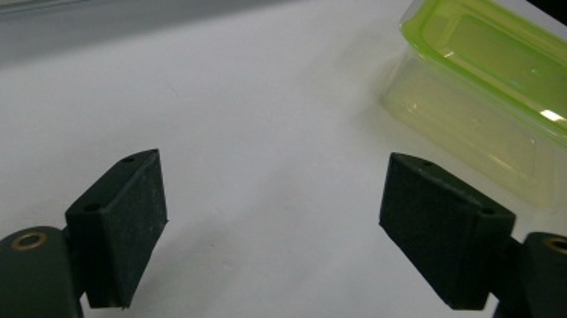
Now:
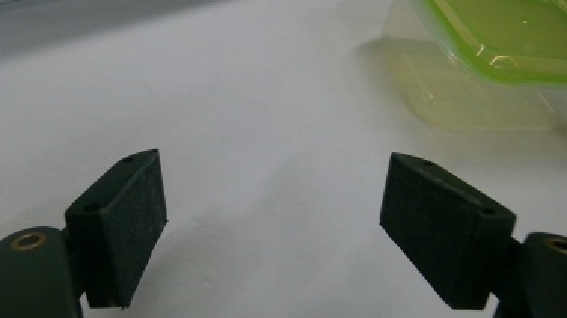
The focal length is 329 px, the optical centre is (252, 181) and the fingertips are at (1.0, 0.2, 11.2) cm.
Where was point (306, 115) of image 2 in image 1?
[310, 126]
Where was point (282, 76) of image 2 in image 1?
[288, 90]
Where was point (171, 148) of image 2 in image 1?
[173, 151]
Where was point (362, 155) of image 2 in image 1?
[363, 165]
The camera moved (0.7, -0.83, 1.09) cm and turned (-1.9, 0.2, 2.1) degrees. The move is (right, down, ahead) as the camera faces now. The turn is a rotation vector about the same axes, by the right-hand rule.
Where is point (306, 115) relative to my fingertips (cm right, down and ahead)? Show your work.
Match in image 1: (310, 126)
Lens distortion: small
Without the rotation = (310, 126) rotated by (1.9, -0.2, -2.1) degrees = (307, 113)
Shift in y = 113 - 115 = -2 px, too small to triangulate
Estimated depth ≈ 17.9 cm
Right of the camera = (x - centre x) × depth / focal length = (306 - 252) × 17.9 / 329 = 2.9 cm
Down from the camera = (y - centre y) × depth / focal length = (115 - 181) × 17.9 / 329 = -3.6 cm
From the fingertips = (right, down, depth) - fingertips = (2.9, -3.6, 17.9) - (1.0, 0.2, 11.2) = (1.9, -3.8, 6.7) cm
Would the fingertips close on that exact spot? no
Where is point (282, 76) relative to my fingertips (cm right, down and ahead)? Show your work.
Match in image 1: (288, 90)
Lens distortion: small
Without the rotation = (288, 90) rotated by (1.9, -0.2, -2.1) degrees = (284, 77)
Shift in x = 284 - 282 = 2 px, too small to triangulate
Estimated depth ≈ 19.2 cm
Right of the camera = (x - centre x) × depth / focal length = (282 - 252) × 19.2 / 329 = 1.8 cm
Down from the camera = (y - centre y) × depth / focal length = (76 - 181) × 19.2 / 329 = -6.1 cm
From the fingertips = (right, down, depth) - fingertips = (1.8, -6.1, 19.2) - (1.0, 0.2, 11.2) = (0.8, -6.3, 8.0) cm
Would the fingertips close on that exact spot? no
